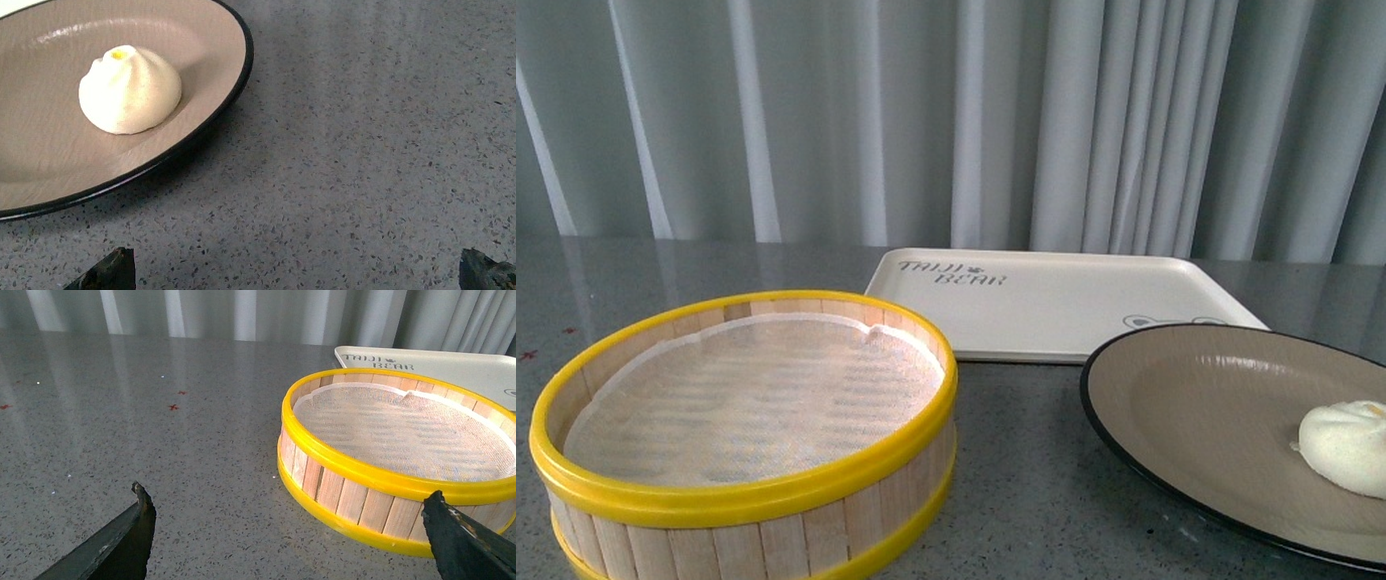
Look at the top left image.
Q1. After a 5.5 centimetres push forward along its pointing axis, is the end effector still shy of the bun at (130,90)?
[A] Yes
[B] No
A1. A

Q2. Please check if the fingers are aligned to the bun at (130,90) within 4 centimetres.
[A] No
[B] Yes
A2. A

